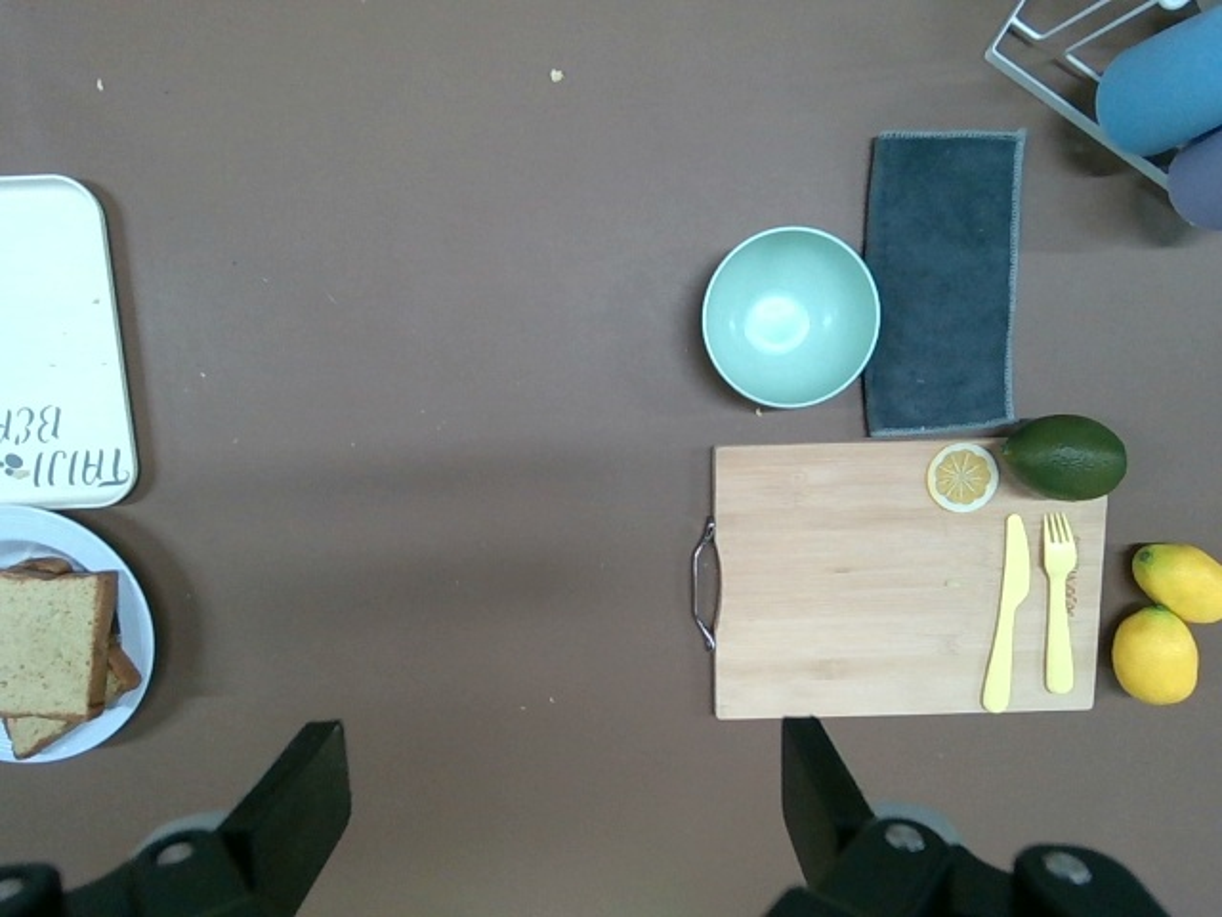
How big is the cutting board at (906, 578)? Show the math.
Physical size ≈ 32.7 cm
Edges: (717, 583), (1103, 573)
Size in pixels = √((1103 - 717)² + (583 - 573)²) = 386 px
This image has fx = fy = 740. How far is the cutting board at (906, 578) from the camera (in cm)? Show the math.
Depth = focal length × physical size / size in pixels = 740 × 32.7 / 386 = 62.7 cm
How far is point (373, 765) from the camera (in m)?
0.65
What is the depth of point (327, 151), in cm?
58.3
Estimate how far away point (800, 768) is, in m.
0.13
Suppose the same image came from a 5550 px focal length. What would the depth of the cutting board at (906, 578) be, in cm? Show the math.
Depth = focal length × physical size / size in pixels = 5550 × 32.7 / 386 = 470.2 cm
